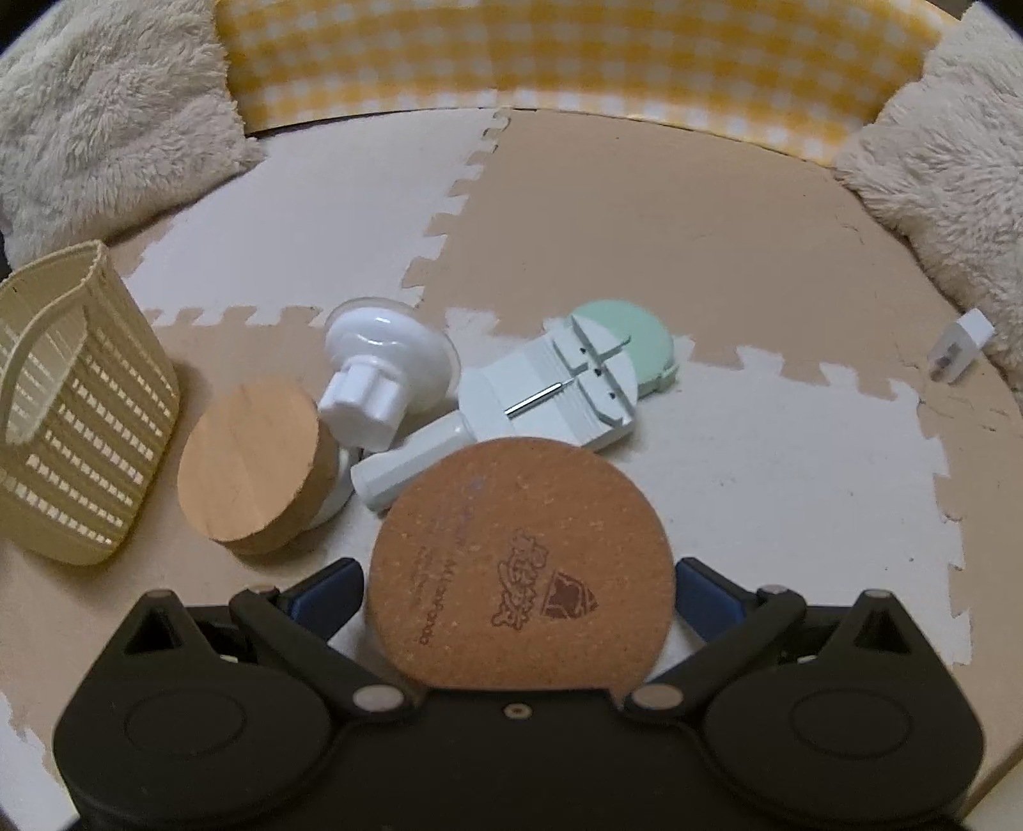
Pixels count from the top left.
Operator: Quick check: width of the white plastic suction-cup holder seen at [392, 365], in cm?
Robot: Around 4.8 centimetres, I'd say.
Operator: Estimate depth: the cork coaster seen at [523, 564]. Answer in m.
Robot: The cork coaster seen at [523, 564] sits about 0.125 metres away.
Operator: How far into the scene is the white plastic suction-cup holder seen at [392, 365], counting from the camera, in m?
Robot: I'd say 0.161 metres.
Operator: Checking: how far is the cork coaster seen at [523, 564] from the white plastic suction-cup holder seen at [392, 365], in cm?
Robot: Roughly 8.4 centimetres.
